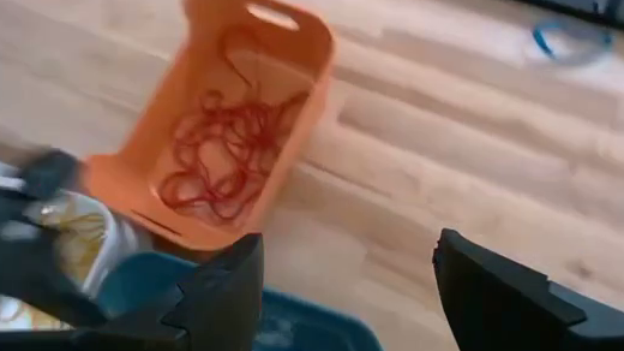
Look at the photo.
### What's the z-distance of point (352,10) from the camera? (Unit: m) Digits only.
0.406

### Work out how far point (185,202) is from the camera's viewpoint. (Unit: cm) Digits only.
36.5

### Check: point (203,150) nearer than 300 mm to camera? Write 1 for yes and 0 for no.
0

